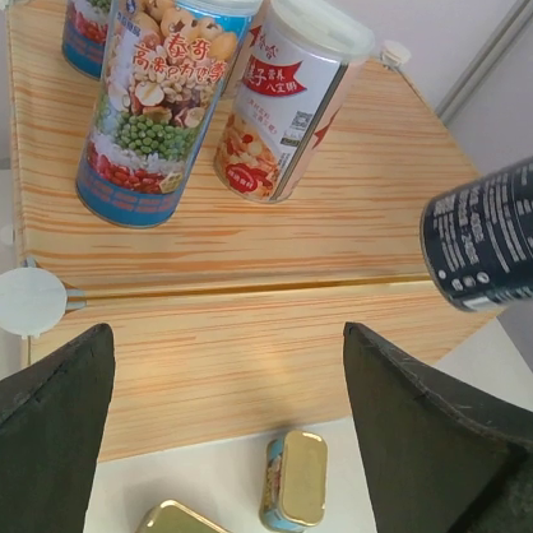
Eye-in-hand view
Q: How far is the dark can at <87, 7> to the white-labelled can at <311, 51> in millimetres?
A: I'd say 170 millimeters.
Q: real length of the white-labelled can at <311, 51> in millimetres?
A: It's about 129 millimeters long.
Q: In the real world, how wide is the white-labelled can at <311, 51> in millimetres?
A: 61 millimeters or so.
Q: In this picture, how far from the camera is the white-labelled can at <311, 51> in millimetres?
A: 270 millimeters.
